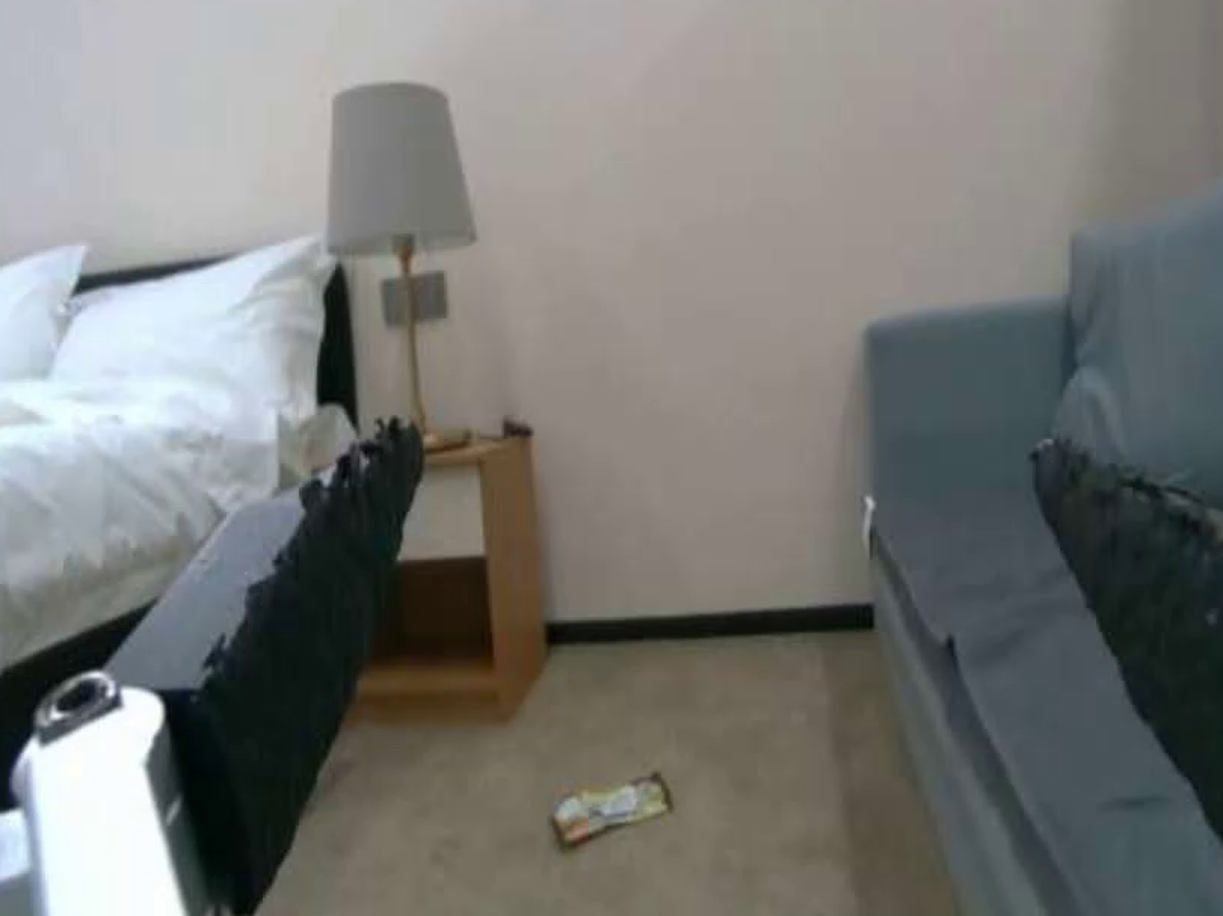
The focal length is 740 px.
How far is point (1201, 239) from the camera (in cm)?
115.0
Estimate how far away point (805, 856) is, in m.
1.077
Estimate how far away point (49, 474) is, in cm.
102.7
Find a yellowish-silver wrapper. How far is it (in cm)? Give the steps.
Location: (613, 811)
Endpoints: (551, 828), (667, 787)
Size in the image = √((667 - 551)² + (828 - 787)²) = 123 px
Actual size ≈ 20.4 cm
Distance = focal length × actual size / size in the image = 740 × 20.4 / 123 = 122.7 cm
